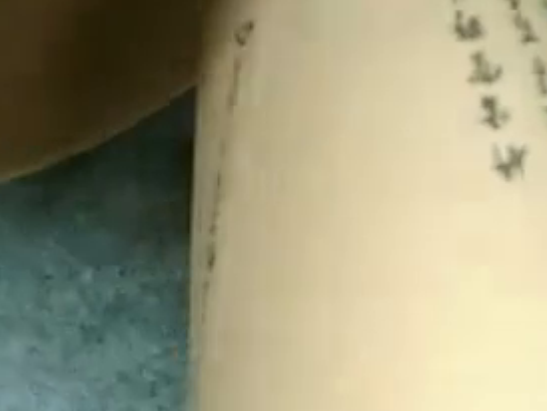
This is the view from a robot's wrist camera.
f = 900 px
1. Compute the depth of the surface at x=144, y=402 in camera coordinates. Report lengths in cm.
The distance between the lens and the surface at x=144, y=402 is 18.0 cm.
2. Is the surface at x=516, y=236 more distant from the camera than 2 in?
Yes.
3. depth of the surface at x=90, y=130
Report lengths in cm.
The z-distance from the camera to the surface at x=90, y=130 is 17.7 cm.
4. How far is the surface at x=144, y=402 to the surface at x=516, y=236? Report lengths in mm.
The surface at x=144, y=402 and the surface at x=516, y=236 are 103 mm apart.
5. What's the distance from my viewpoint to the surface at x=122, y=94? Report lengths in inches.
Relative to the camera, the surface at x=122, y=94 sits at a depth of 7.0 in.
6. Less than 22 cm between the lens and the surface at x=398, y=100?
Yes.
